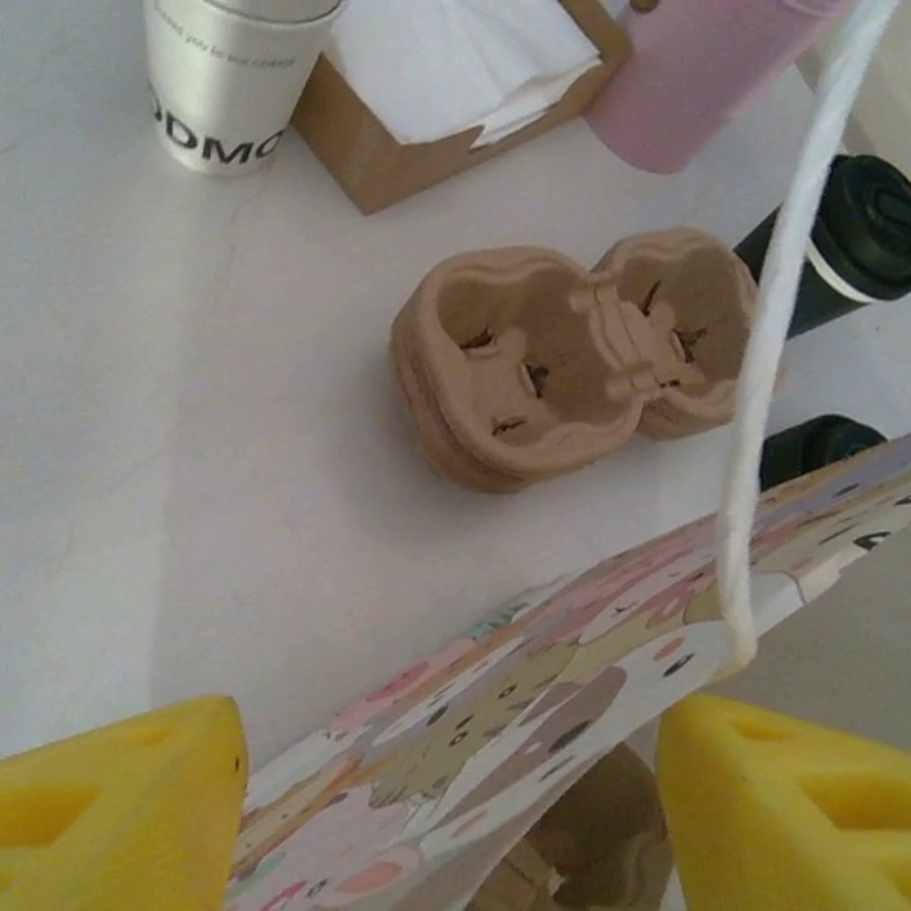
Prompt: In the camera image, with column numbers increasing leftward, does the white cup at (230,65) have a larger or smaller column number than the gripper?
Response: larger

Prompt: Is nudging the white cup at (230,65) to the right in the camera frame the way to close the gap between it and the gripper?
Response: yes

